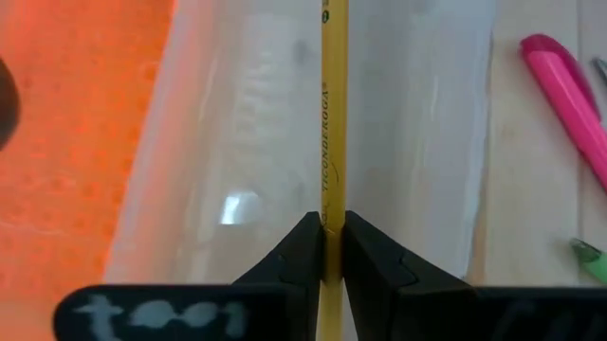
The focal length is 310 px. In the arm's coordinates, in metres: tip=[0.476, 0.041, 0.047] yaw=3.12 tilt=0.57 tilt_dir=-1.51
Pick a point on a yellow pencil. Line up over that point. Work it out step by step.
Yellow pencil: at (331, 134)
Going straight down, the gripper lands at: (330, 231)
Gap right in the image ≈ -0.002 m
Gap up in the image ≈ 0.026 m
Image right, in the arm's axes = (cos(yaw), sin(yaw)) = (cos(3.12), sin(3.12)) = (-1.000, 0.022)
Image up, in the arm's axes = (-sin(yaw), cos(yaw)) = (-0.022, -1.000)
Move = gap right × image right + gap up × image up = -0.002 × (-1.000, 0.022) + 0.026 × (-0.022, -1.000) = (0.001, -0.026) m
New position = tip + move = (0.476, 0.041) + (0.001, -0.026) = (0.477, 0.015) m
Distance to move = √(0.001² + (-0.026)²) = 0.026 m
Lined up before the move (within 0.02 m)? 0.026 ≥ 0.02, so no
